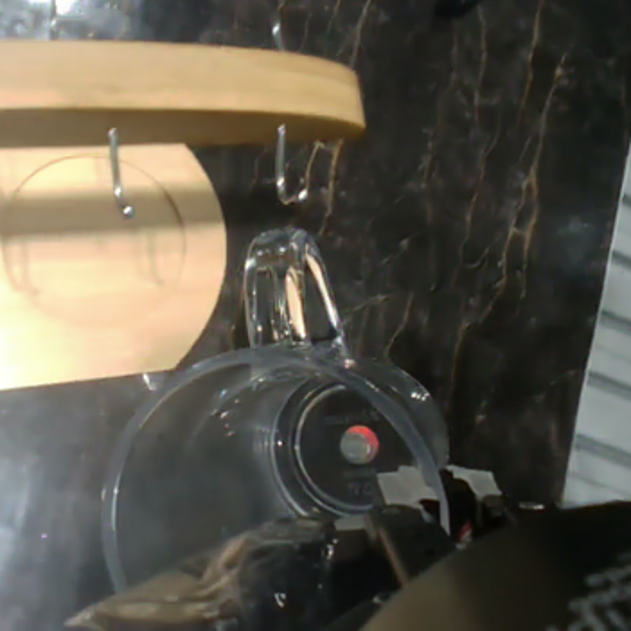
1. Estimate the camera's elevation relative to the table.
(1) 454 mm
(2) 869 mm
(1) 454 mm
